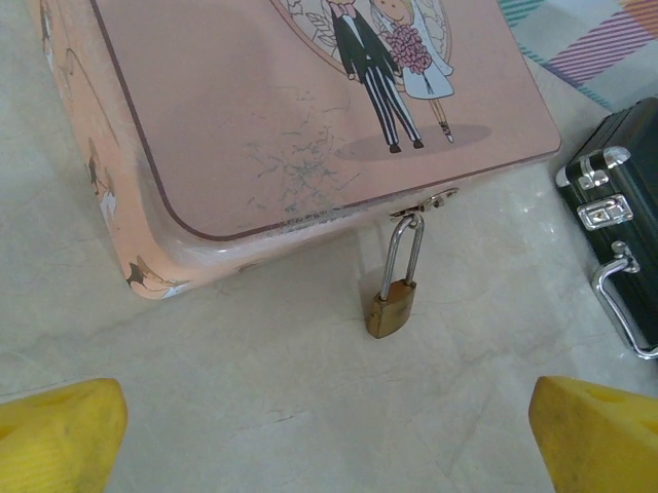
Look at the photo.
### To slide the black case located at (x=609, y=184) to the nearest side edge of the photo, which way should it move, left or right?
right

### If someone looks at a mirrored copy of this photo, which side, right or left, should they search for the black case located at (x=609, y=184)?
left

